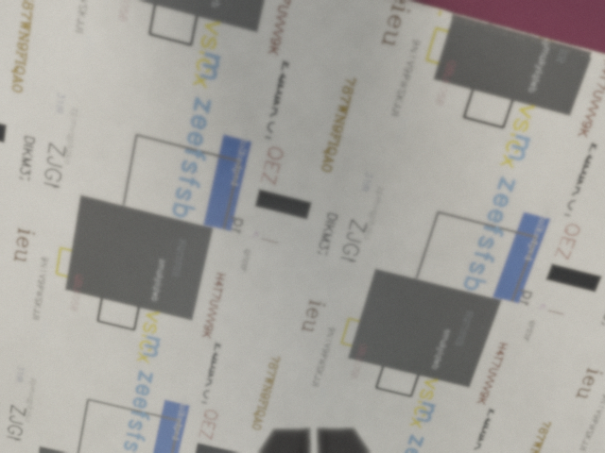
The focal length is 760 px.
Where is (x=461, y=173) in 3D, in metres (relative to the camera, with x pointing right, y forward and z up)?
(0.033, 0.157, 0.011)

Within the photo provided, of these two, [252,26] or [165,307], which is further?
[165,307]

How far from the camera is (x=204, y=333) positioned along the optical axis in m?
0.172

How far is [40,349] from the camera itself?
175 millimetres

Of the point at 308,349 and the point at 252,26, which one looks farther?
the point at 308,349

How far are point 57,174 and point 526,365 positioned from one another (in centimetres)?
11.1

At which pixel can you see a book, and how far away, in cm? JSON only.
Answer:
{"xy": [309, 232], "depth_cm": 16.3}

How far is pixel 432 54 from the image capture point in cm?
15.0

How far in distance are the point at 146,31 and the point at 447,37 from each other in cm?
5.9

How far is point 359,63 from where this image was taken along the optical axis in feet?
0.495

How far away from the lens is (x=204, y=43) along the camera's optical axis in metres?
0.151

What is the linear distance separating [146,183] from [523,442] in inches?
4.13

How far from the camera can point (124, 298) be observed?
170 millimetres

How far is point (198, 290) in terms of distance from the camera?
16.8 centimetres

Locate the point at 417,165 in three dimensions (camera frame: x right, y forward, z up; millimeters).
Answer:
(24, 157, 13)

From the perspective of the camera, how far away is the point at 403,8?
147 mm

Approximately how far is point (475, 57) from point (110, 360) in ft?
0.342
